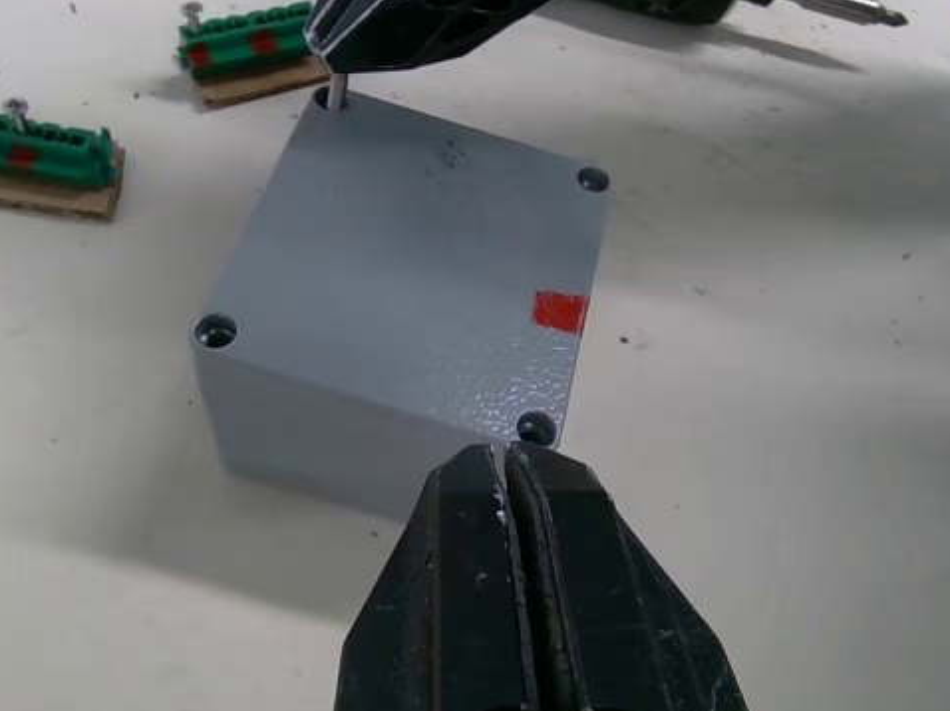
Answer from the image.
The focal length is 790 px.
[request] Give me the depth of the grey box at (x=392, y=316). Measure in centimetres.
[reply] 15.3 cm.
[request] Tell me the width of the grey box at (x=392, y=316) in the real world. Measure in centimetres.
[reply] 7.0 cm.
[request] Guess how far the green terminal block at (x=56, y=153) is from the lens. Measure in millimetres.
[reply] 212 mm.
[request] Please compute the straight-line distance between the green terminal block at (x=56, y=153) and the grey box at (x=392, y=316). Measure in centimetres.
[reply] 12.3 cm.
